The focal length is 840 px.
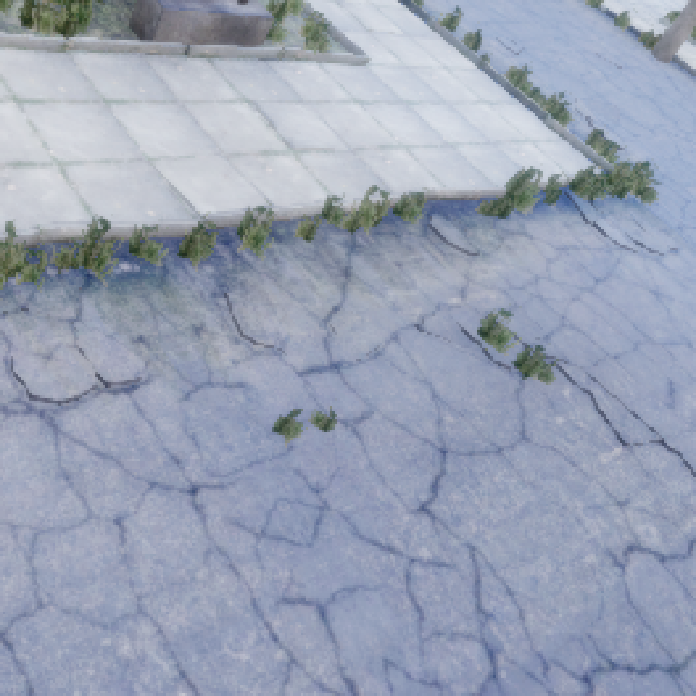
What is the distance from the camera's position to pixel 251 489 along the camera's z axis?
236 inches

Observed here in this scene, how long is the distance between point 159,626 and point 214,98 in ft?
21.3

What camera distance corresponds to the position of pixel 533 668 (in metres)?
6.14

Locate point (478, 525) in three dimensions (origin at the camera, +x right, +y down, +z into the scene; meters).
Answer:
(0.94, 1.30, 6.81)

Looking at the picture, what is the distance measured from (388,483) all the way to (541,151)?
7934 millimetres

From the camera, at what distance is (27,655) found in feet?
14.9

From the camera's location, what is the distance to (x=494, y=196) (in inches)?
433

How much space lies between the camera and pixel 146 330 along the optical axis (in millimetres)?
6528

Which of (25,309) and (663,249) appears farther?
(663,249)

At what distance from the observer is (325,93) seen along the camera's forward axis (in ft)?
36.3

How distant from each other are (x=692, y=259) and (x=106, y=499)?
9.77 metres

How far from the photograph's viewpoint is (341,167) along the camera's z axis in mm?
9819

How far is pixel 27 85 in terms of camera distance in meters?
8.06

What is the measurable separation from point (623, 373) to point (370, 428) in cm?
358

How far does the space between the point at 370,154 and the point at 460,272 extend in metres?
2.12

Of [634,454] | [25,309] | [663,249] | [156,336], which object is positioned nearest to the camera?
[25,309]

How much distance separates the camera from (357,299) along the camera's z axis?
8.13 metres

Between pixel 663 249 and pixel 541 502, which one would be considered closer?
pixel 541 502

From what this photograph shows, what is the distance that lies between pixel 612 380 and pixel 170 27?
20.9ft

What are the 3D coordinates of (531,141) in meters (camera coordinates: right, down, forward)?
(2.76, -3.24, 13.11)

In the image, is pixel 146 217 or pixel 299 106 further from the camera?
pixel 299 106

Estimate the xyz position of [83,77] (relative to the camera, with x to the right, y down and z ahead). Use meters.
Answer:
(-2.90, -2.95, 8.64)

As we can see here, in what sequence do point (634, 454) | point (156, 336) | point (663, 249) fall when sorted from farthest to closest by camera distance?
point (663, 249)
point (634, 454)
point (156, 336)
